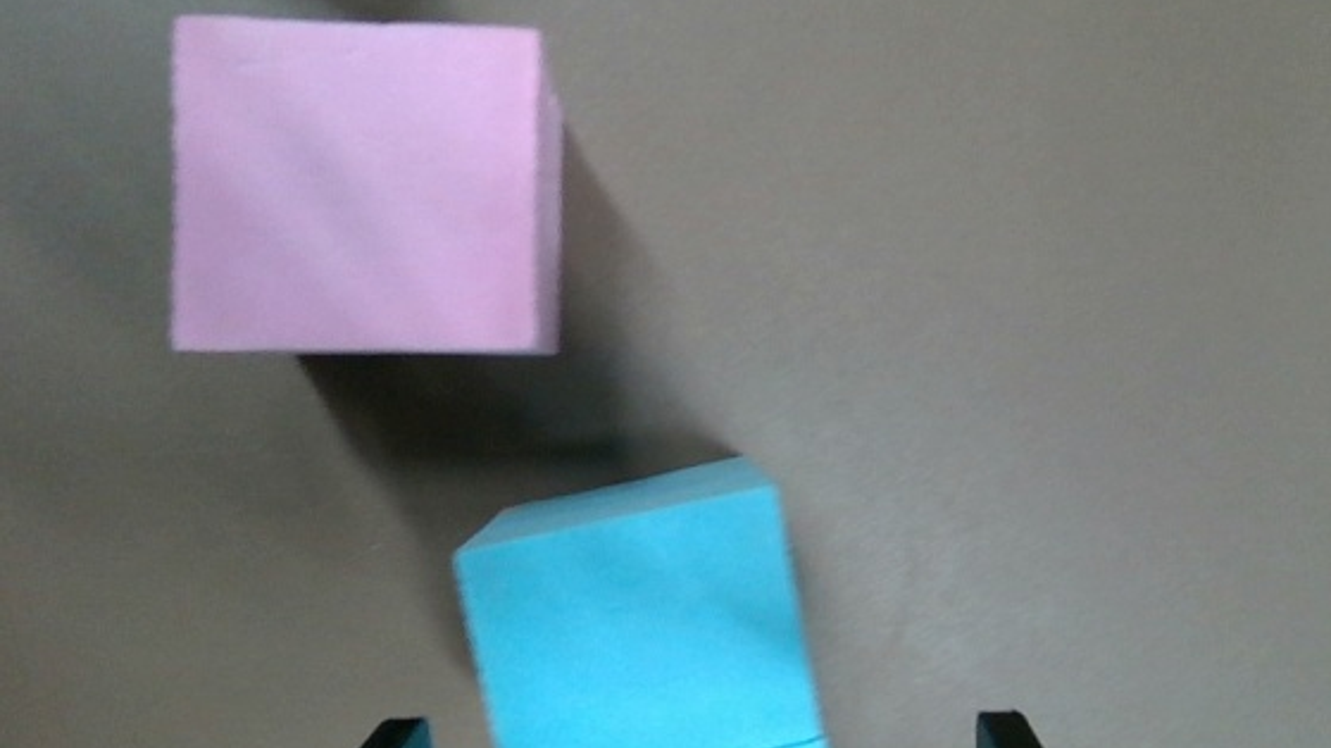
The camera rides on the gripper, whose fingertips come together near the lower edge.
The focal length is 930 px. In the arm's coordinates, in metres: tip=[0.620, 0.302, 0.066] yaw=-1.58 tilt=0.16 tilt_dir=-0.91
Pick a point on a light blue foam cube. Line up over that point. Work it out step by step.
Light blue foam cube: at (636, 675)
Going straight down, the gripper lands at: (701, 701)
Error right in the image ≈ -0.012 m
Error up in the image ≈ 0.006 m
Image right, in the arm's axes = (cos(yaw), sin(yaw)) = (cos(-1.58), sin(-1.58)) = (-0.009, -1.000)
Image up, in the arm's axes = (-sin(yaw), cos(yaw)) = (1.000, -0.009)
Move = error right × image right + error up × image up = -0.012 × (-0.009, -1.000) + 0.006 × (1.000, -0.009) = (0.006, 0.012) m
New position = tip + move = (0.620, 0.302) + (0.006, 0.012) = (0.626, 0.314) m
Length of the move = √(0.006² + 0.012²) = 0.013 m
Already lined up (within 0.02 m)? 0.013 < 0.02, so yes
